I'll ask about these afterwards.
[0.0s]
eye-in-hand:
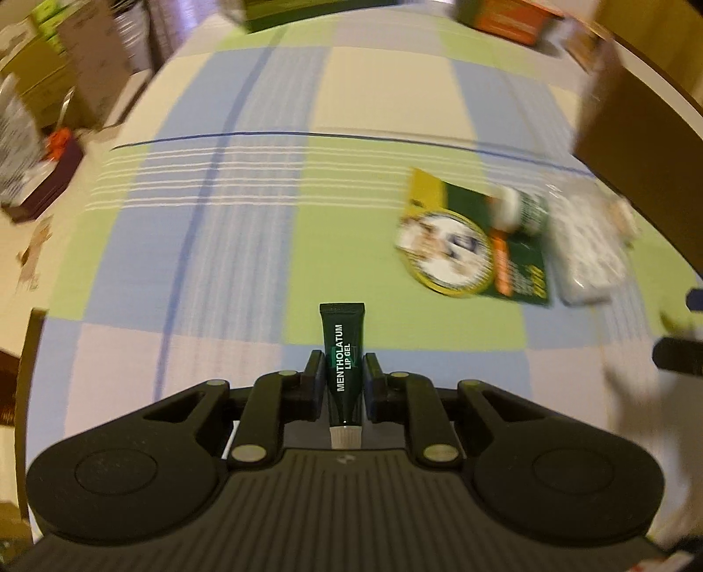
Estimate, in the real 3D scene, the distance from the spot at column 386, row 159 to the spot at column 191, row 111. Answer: 7.6 inches
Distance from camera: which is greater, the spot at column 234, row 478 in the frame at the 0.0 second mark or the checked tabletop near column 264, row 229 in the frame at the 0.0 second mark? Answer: the checked tabletop near column 264, row 229 in the frame at the 0.0 second mark
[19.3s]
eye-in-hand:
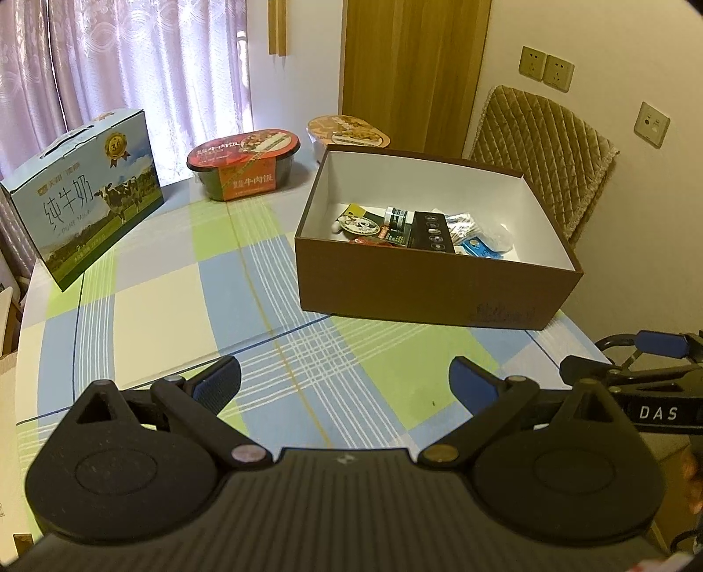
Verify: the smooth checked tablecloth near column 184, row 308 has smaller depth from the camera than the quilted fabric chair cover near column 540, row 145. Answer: yes
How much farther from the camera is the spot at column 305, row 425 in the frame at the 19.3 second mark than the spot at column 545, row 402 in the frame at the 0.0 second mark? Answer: 5.8 inches
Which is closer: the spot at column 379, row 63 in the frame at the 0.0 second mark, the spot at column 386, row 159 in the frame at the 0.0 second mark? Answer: the spot at column 386, row 159 in the frame at the 0.0 second mark
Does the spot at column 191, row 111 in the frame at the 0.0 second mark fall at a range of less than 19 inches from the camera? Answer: yes
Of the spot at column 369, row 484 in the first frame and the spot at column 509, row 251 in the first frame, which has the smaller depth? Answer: the spot at column 369, row 484 in the first frame
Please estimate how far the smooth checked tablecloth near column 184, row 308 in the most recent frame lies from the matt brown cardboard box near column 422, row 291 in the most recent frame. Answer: 12.1 inches
